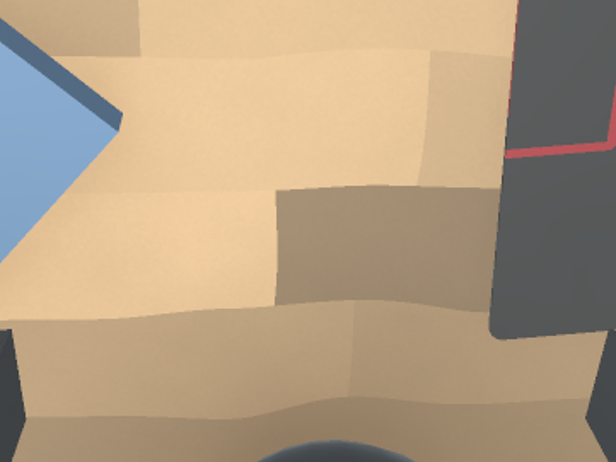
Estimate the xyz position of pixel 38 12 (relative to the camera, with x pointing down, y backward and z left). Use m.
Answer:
(-0.035, -0.122, 0.043)

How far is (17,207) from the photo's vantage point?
0.130 m

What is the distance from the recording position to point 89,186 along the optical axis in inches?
5.45

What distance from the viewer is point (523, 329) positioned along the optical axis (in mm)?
165

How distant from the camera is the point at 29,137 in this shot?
0.406 ft

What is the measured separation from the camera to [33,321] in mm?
152

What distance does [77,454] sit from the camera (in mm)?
170

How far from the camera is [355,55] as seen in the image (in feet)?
0.433

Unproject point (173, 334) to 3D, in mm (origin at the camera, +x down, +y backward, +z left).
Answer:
(21, -157, 27)

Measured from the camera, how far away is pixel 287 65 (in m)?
0.131

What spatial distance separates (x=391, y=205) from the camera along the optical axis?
0.148 meters
